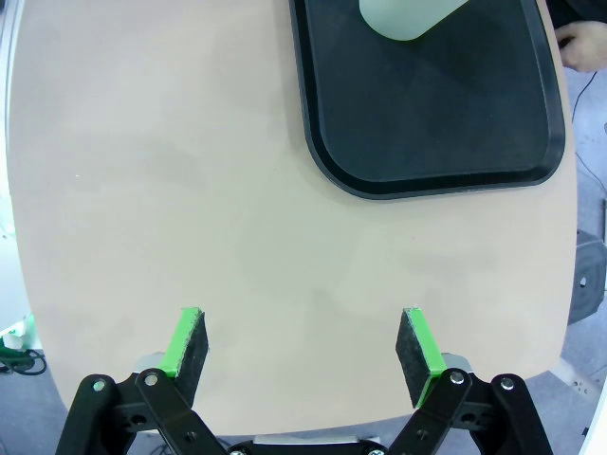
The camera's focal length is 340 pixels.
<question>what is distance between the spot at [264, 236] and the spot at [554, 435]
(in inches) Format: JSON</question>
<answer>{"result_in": 88.9}</answer>
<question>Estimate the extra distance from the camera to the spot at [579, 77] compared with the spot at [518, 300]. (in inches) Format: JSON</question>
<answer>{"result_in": 31.4}</answer>
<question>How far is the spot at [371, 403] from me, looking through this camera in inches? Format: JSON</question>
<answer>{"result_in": 12.6}</answer>
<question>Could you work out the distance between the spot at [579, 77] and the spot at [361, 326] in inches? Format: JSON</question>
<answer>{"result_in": 66.9}</answer>
